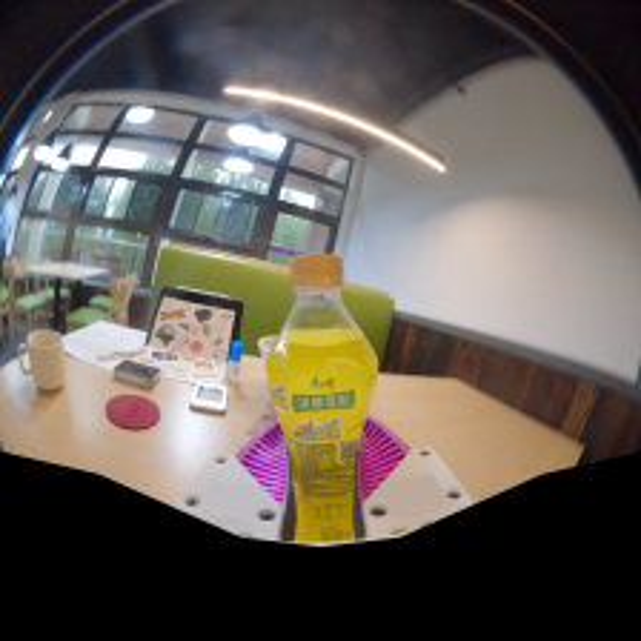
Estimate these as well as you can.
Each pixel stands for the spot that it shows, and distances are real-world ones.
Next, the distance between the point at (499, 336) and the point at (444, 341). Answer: About 28.5 centimetres, straight-line.
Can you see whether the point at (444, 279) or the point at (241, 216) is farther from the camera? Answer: The point at (241, 216), I'd say.
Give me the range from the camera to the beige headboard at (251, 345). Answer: I can't see the beige headboard here.
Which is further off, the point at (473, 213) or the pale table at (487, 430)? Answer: The point at (473, 213) sits farther back.
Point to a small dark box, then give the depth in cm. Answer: (135, 370), 35.2 centimetres
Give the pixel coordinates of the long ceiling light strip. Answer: (347, 118)
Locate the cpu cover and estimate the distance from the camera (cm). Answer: I don't see any cpu cover in this image.
